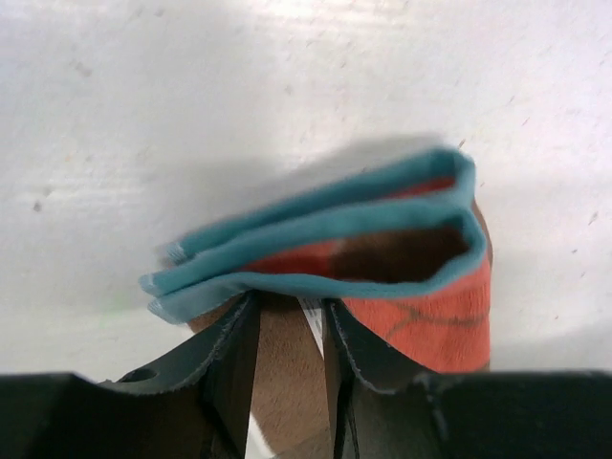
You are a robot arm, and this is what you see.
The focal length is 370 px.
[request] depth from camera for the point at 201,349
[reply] From where the picture was taken, the point at 201,349 is about 8.7 centimeters away.
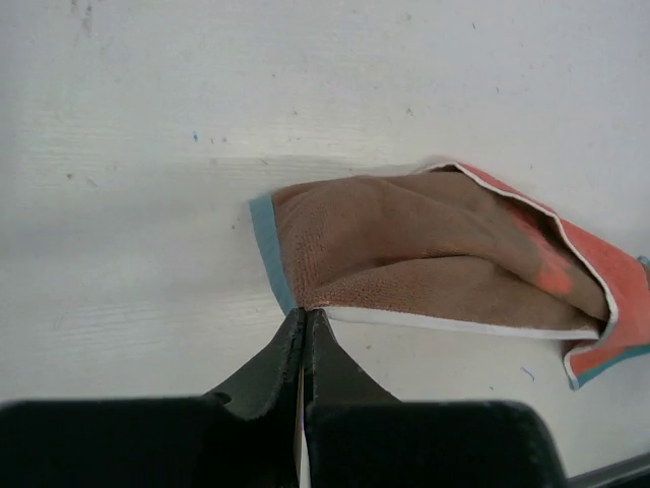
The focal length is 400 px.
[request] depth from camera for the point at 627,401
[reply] From where the picture was taken, the point at 627,401 is about 44.3 centimeters away.
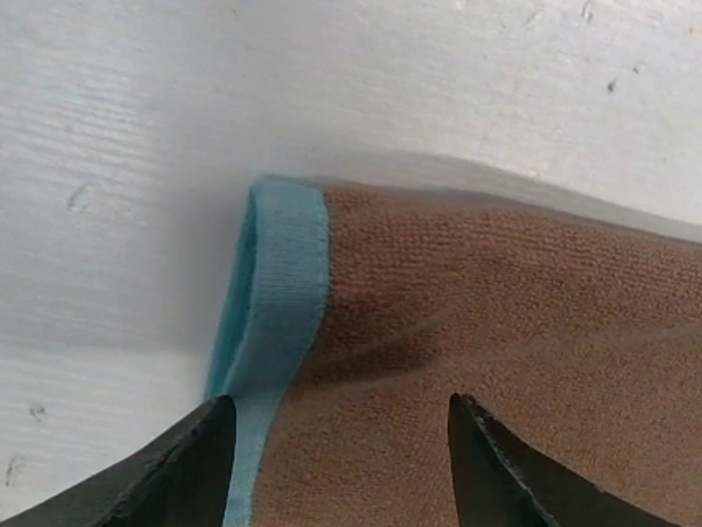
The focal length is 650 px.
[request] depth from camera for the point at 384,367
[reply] From where the picture was taken, the point at 384,367 is about 15.8 centimeters away.
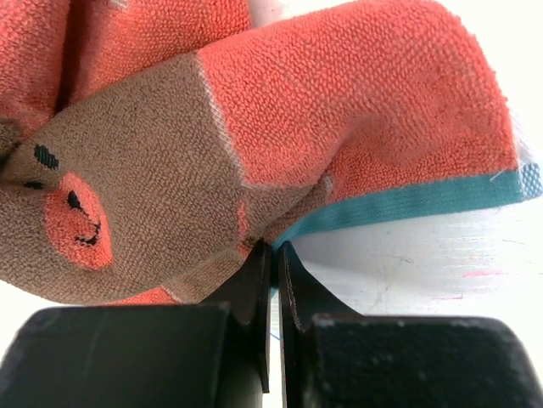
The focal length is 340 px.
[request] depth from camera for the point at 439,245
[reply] From where the picture was taken, the point at 439,245 is about 12.8 centimeters away.
